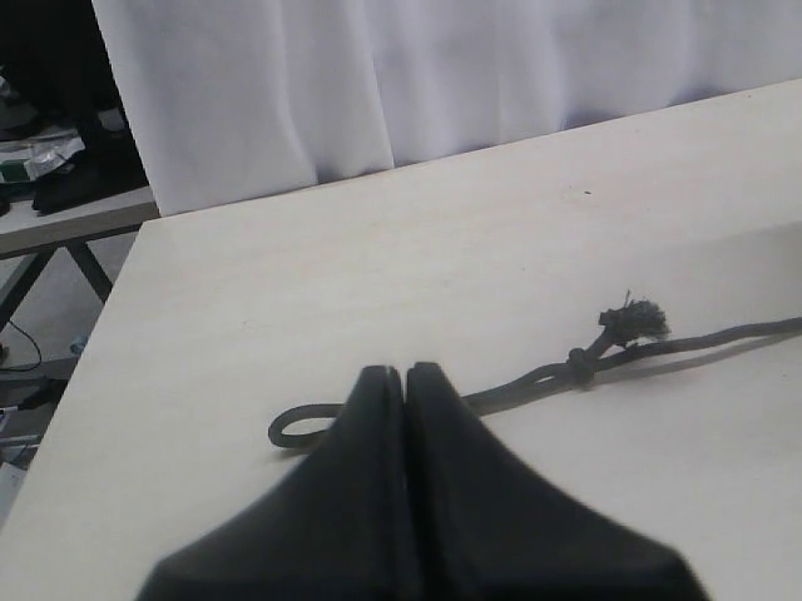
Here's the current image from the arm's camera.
[request] How far are the tips of the gripper jaws from the small knot located at (580, 366)? Roughly is fine. Reply in plain English.
[reply] Measured at the fingertips, my distance to the small knot located at (580, 366) is 28 centimeters.
